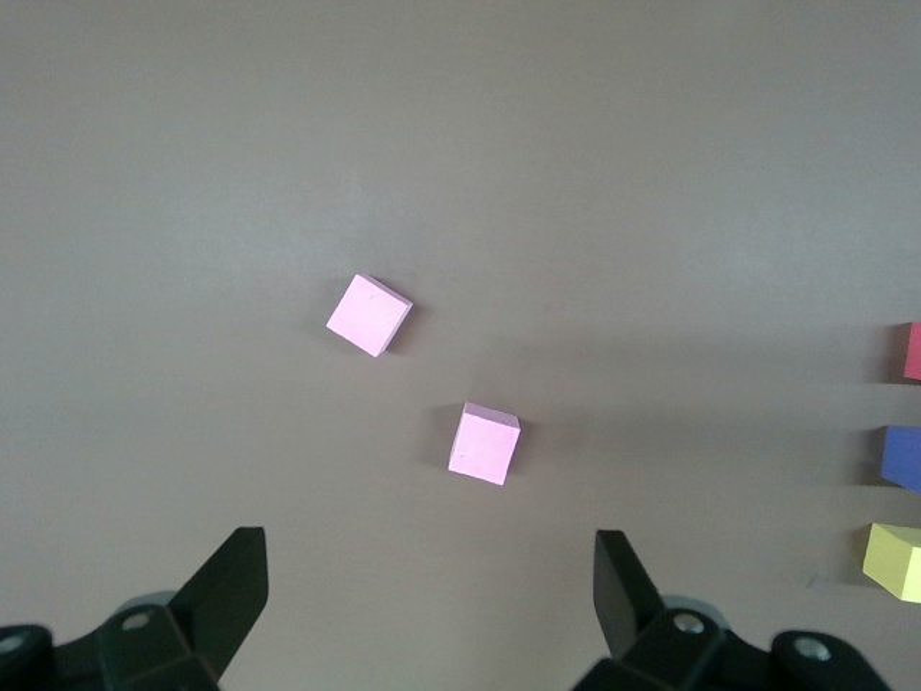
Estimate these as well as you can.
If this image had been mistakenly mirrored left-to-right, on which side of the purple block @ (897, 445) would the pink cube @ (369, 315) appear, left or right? right
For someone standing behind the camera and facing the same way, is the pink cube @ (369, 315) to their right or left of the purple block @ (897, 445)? left
